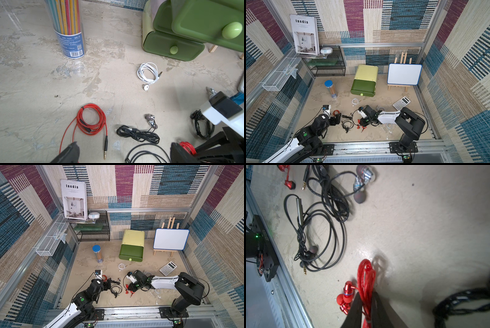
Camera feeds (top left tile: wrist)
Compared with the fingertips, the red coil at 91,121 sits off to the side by 7 centimeters to the left.
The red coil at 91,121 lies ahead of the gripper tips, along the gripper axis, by 11 centimeters.
